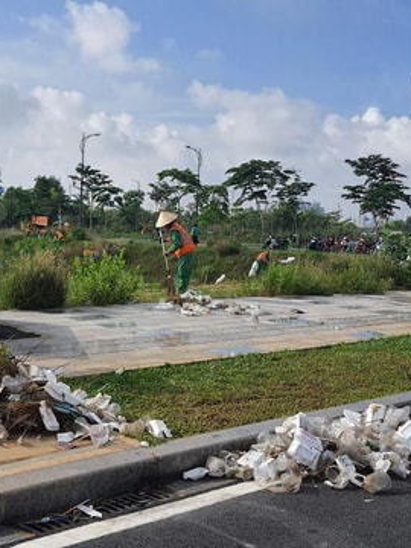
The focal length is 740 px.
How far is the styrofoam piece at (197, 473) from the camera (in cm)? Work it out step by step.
Edge pixels: (181, 477), (208, 471)
Physical size ≈ 17.4 cm
Size in the image = √((208 - 181)² + (477 - 471)²) = 28 px
Distance = focal length · physical size / size in the image = 740 · 17.4 / 28 = 459.9 cm
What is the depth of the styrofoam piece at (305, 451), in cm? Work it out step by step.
Edge pixels: (290, 441), (321, 455)
Physical size ≈ 22.0 cm
Size in the image = √((321 - 290)² + (455 - 441)²) = 34 px
Distance = focal length · physical size / size in the image = 740 · 22.0 / 34 = 478.8 cm
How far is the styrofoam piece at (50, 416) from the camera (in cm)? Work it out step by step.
Edge pixels: (41, 401), (56, 432)
Physical size ≈ 23.5 cm
Size in the image = √((56 - 41)² + (432 - 401)²) = 34 px
Distance = focal length · physical size / size in the image = 740 · 23.5 / 34 = 511.5 cm
